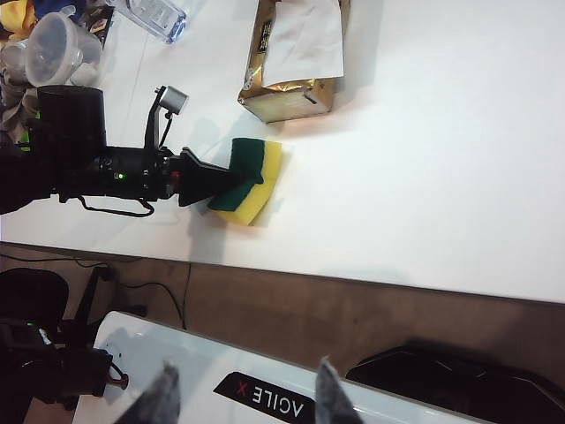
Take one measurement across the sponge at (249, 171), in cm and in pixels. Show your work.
Real size ≈ 10.3 cm
Endpoints: (231, 222), (262, 140)
Size in pixels = √((262 − 231)² + (222 − 140)²) = 88 px
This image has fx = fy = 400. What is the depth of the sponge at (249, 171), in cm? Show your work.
Depth = focal length × real size ÷ size in pixels = 400 × 10.3 ÷ 88 = 46.8 cm
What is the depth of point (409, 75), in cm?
38.8
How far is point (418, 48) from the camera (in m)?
0.390
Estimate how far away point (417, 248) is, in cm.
33.9
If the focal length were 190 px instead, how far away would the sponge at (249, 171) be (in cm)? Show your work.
Depth = focal length × real size ÷ size in pixels = 190 × 10.3 ÷ 88 = 22.2 cm
